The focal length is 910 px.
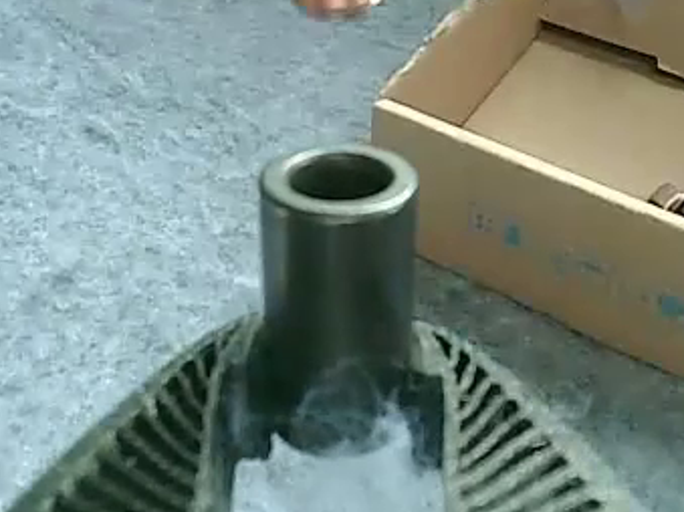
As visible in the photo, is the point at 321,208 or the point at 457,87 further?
the point at 457,87

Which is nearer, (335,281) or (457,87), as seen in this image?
(335,281)

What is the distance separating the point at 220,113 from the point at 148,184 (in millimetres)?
41

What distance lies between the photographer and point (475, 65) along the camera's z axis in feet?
0.99

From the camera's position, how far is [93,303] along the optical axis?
26.2cm

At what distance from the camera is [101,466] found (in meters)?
0.10

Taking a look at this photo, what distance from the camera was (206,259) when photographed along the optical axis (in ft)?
0.90

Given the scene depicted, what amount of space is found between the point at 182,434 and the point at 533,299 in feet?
0.56

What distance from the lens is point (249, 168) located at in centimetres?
30.1

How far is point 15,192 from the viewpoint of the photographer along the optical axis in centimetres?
29.2

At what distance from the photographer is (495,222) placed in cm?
24.4

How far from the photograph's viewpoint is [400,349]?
0.364ft

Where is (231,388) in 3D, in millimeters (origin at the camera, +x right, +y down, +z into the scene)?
(-13, 16, 111)

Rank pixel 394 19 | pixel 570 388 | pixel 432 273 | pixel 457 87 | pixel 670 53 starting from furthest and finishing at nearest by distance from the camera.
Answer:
pixel 394 19, pixel 670 53, pixel 457 87, pixel 432 273, pixel 570 388

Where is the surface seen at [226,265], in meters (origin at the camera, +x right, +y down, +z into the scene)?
(-0.034, 0.002, 0.272)

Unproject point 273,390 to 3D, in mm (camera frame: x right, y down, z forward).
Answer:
(-8, 16, 114)

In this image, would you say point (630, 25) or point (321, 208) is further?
point (630, 25)

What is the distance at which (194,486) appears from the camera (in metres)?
0.10

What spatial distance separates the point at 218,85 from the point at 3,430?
0.483 ft

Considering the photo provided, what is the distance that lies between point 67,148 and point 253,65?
0.08 metres

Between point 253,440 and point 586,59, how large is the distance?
0.883ft

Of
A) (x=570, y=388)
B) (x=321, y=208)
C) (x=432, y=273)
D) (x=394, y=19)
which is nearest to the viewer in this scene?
(x=321, y=208)

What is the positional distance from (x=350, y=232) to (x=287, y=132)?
0.22m
